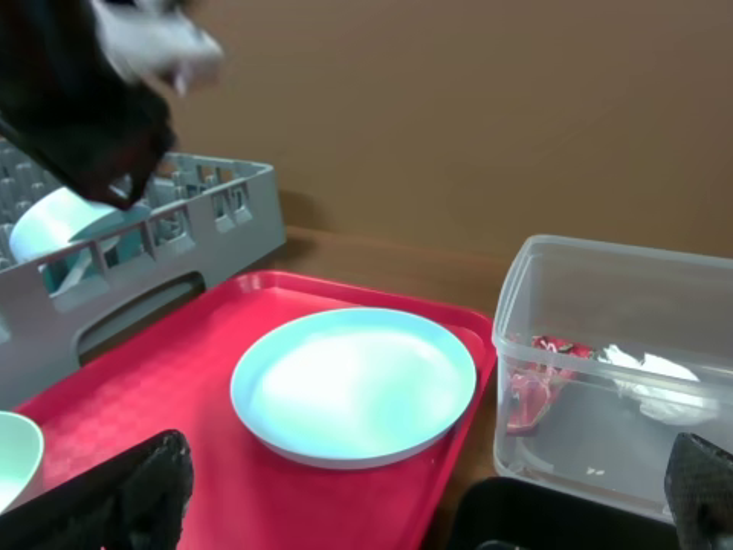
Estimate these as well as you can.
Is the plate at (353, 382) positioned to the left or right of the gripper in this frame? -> left
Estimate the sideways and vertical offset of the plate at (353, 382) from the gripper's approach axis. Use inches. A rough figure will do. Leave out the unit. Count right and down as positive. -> (-2, 7)
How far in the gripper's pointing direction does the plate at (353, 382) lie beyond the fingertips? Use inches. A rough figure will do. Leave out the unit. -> 10
